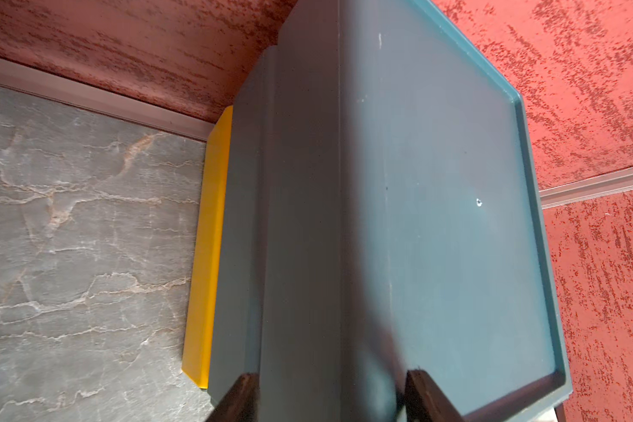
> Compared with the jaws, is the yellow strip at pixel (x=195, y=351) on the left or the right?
left
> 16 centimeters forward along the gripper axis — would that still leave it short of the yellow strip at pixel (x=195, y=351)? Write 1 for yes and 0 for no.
0
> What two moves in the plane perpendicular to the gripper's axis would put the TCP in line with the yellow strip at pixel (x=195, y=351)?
left by 10.2 centimeters / down by 8.8 centimeters
